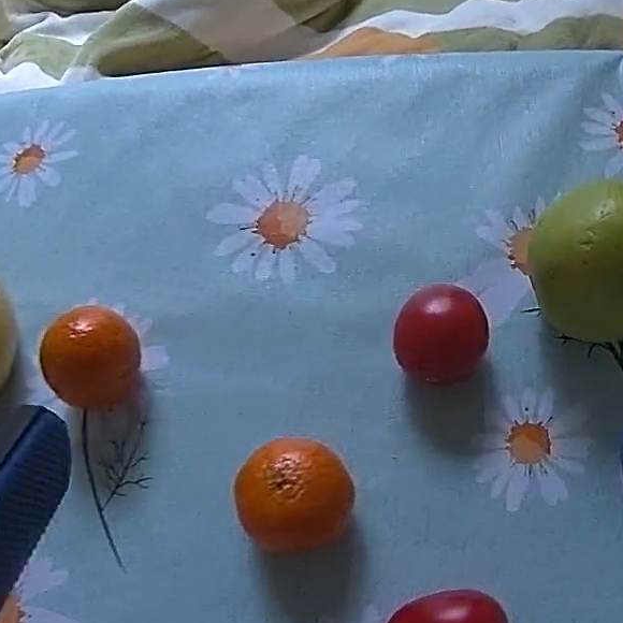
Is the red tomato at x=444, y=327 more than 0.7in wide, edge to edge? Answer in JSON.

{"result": true}

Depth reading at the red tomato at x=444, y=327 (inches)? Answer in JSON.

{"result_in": 8.0}

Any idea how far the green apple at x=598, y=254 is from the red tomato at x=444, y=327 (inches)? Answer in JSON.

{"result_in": 2.1}

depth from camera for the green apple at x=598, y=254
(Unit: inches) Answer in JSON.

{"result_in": 7.2}

